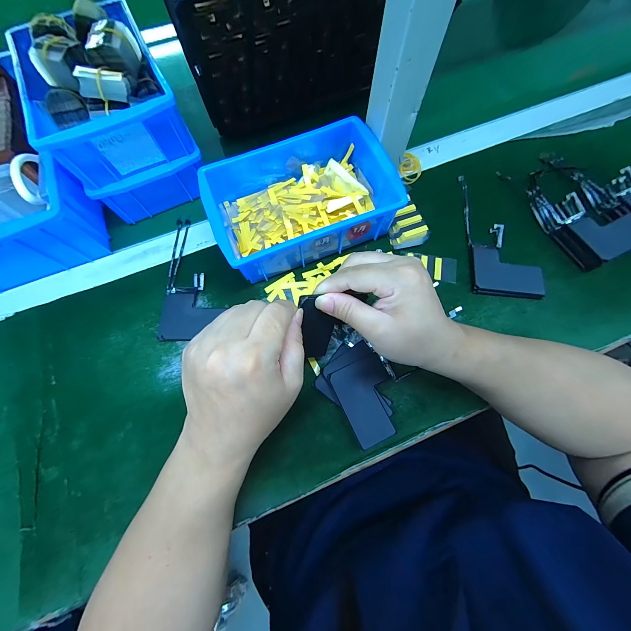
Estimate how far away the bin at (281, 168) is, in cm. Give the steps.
Opposite edges: (212, 232), (393, 164)
Actual size ~ 22.9 cm
Apparent size = sqrt((393 - 212)**2 + (232 - 164)**2) = 193 px
Focal length ~ 260 px
Distance = focal length * actual size / apparent size = 260 * 22.9 / 193 = 30.8 cm
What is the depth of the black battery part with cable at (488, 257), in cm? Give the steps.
Opposite edges: (462, 175), (477, 293)
Actual size ~ 14.6 cm
Apparent size = sqrt((477 - 462)**2 + (293 - 175)**2) = 119 px
Distance = focal length * actual size / apparent size = 260 * 14.6 / 119 = 31.9 cm
